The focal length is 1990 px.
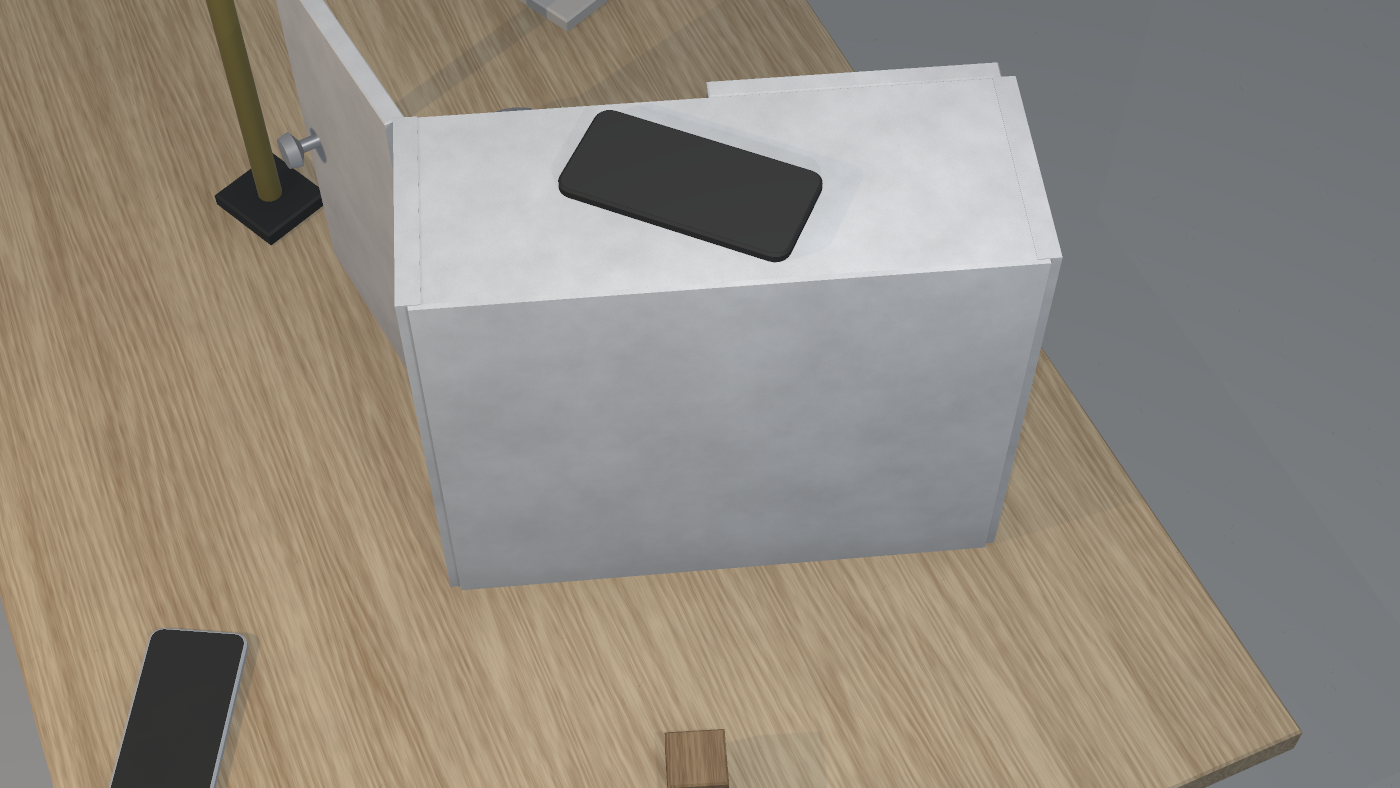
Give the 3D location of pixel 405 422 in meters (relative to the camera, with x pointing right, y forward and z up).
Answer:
(-0.228, 1.537, -0.022)

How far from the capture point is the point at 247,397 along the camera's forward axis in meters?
1.55

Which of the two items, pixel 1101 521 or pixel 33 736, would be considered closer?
pixel 1101 521

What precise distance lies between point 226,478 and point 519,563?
24.9cm

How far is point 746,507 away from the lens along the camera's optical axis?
1.40 metres

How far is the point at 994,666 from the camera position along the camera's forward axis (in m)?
1.42

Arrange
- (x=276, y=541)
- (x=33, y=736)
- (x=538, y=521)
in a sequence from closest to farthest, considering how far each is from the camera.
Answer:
(x=538, y=521), (x=276, y=541), (x=33, y=736)

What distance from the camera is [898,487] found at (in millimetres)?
1394

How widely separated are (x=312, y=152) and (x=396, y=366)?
0.18 metres

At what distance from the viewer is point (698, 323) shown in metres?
1.22

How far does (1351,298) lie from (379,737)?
1.50 metres

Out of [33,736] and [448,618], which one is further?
[33,736]

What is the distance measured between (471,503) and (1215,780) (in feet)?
1.82

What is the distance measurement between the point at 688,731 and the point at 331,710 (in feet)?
0.84

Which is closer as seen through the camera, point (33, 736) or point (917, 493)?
point (917, 493)

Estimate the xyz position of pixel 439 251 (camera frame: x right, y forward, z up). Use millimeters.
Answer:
(-158, 1205, 86)

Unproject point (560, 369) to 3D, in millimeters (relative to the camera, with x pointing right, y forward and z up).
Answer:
(-87, 1242, 15)

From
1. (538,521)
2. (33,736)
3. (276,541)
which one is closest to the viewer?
(538,521)

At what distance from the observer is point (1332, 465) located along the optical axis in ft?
7.50

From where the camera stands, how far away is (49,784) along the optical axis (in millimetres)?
2053

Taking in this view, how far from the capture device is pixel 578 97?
1737 mm

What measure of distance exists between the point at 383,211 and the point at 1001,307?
441 millimetres

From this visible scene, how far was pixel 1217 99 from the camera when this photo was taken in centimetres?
261.9
